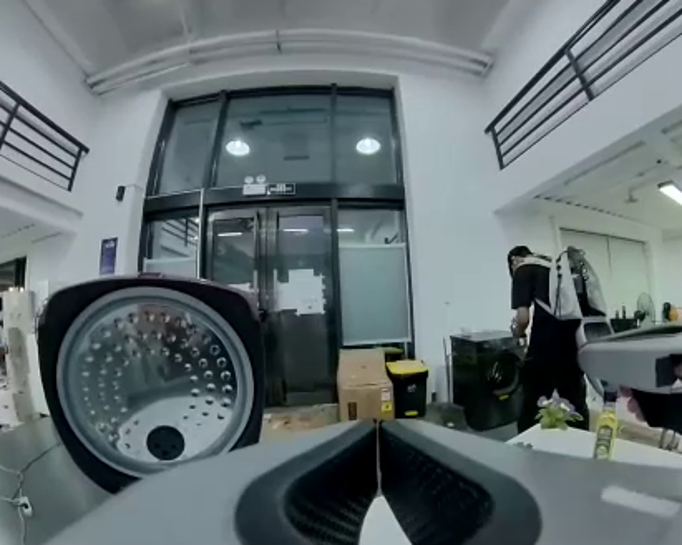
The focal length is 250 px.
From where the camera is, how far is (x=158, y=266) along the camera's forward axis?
2.972m

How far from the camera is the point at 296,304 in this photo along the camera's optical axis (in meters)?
2.943

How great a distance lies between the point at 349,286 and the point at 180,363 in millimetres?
2789

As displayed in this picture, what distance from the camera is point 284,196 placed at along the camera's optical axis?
3.036 metres

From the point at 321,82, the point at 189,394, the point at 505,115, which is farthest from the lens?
the point at 321,82

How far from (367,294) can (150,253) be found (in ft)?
9.602

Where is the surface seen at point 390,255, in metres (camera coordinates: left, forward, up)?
(-0.618, 3.102, 0.225)

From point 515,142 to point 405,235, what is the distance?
187.6 cm

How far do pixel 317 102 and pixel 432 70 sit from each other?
1.822 metres

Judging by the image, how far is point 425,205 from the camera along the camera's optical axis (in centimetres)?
288.5

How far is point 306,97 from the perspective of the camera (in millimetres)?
3414

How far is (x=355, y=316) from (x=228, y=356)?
9.048 ft

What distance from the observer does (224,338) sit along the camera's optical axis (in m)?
0.275

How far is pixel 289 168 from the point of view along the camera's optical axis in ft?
10.537

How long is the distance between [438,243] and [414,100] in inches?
82.66

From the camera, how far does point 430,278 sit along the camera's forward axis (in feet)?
9.079

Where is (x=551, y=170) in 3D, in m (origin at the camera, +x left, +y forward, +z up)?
(-2.005, 1.888, 1.064)

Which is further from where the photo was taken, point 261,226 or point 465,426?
point 261,226

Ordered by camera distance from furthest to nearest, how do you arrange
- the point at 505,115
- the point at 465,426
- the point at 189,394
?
the point at 505,115, the point at 465,426, the point at 189,394

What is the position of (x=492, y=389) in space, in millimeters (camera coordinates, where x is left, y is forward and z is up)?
(-1319, 1816, -1023)

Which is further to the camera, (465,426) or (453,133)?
(453,133)

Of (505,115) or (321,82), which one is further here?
(321,82)

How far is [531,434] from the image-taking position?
514 mm
